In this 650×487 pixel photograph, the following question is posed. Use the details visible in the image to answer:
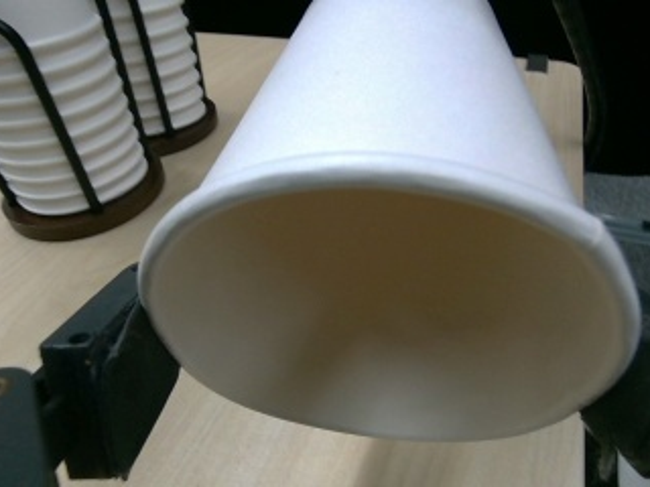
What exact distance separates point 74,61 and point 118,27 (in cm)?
7.1

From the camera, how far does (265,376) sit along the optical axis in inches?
3.39

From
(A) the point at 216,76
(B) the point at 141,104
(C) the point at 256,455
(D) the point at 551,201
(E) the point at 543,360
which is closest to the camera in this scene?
(D) the point at 551,201

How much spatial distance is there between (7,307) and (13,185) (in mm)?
79

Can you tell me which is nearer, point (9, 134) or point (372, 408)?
point (372, 408)

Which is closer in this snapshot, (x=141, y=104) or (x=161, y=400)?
(x=161, y=400)

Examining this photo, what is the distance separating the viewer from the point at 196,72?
34.8cm

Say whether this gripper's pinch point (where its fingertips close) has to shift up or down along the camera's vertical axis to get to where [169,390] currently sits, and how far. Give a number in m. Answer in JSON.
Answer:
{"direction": "down", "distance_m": 0.022}

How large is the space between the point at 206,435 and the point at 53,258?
0.158 metres

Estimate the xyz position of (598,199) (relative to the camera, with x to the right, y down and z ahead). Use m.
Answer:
(0.673, -0.108, 1.087)

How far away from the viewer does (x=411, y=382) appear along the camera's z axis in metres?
0.088

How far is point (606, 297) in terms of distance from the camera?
0.059m

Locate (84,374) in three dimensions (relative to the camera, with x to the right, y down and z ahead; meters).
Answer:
(-0.036, 0.019, 0.065)

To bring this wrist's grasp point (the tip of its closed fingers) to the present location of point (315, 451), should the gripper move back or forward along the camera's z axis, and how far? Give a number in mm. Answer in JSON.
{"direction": "forward", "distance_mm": 57}

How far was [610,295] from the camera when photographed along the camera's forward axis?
0.189 feet

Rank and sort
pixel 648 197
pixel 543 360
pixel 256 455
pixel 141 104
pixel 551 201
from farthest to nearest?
1. pixel 648 197
2. pixel 141 104
3. pixel 256 455
4. pixel 543 360
5. pixel 551 201

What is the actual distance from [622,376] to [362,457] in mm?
119

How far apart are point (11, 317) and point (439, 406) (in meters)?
0.235

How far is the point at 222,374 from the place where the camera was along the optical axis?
0.084m

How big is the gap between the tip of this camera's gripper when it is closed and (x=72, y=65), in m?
0.211

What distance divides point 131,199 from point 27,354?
0.111 metres

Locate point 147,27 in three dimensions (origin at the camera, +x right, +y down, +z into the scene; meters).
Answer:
(-0.121, -0.147, 0.298)

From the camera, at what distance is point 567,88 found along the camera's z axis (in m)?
0.396

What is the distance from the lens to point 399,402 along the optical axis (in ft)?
0.289

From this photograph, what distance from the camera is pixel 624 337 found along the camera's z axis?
6.3 cm

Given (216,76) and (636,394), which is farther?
(216,76)

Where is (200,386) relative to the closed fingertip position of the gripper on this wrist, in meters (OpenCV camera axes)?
(-0.064, 0.056, 0.080)
